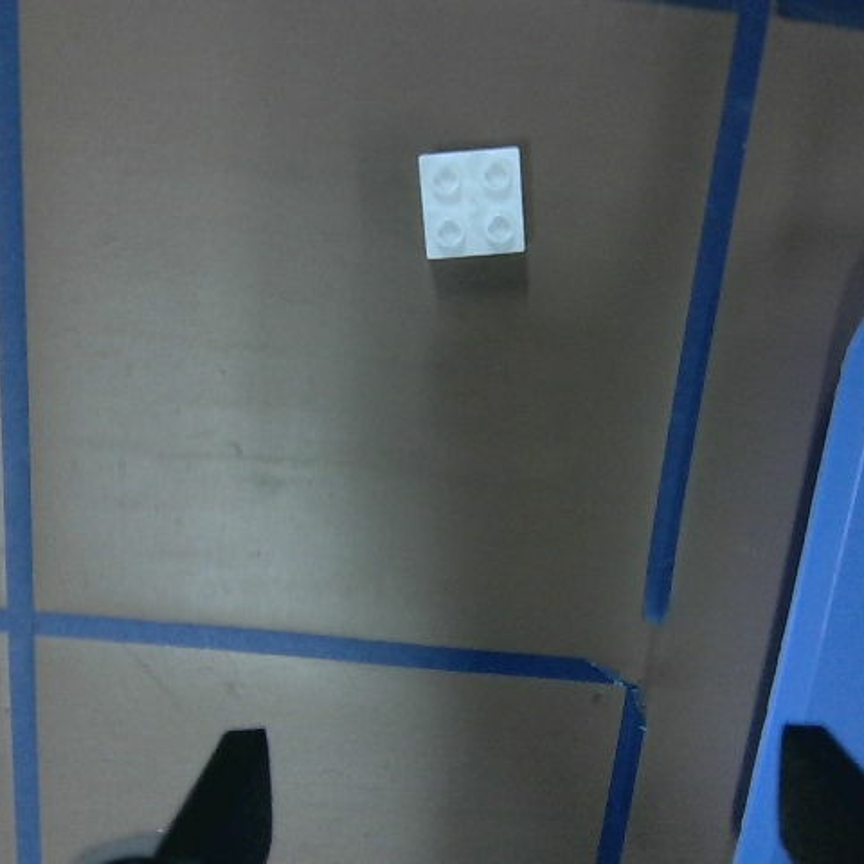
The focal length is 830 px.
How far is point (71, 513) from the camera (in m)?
0.31
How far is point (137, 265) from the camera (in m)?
0.29
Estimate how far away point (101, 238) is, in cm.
28.8
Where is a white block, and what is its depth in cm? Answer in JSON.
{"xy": [468, 188], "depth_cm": 28.0}
